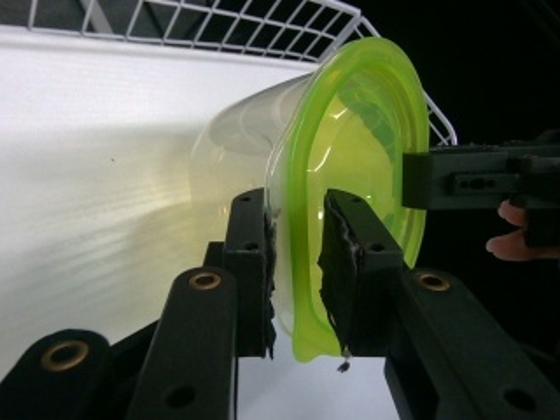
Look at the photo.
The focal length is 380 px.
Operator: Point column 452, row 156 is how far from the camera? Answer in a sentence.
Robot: I'd say 15.5 cm.
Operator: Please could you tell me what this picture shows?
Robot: Dark gripper jaws are holding the edge of a clear container with a bright green rim, above a white surface and beside a white wire basket.
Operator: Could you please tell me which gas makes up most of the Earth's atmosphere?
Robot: Nitrogen
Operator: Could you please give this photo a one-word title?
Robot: Grasp
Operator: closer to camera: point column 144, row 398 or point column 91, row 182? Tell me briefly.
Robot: Point column 144, row 398, it seems.
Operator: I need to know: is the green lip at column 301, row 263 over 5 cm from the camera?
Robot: Yes
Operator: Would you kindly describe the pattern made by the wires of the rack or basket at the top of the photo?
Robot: The white wires cross one another to form an open grid.
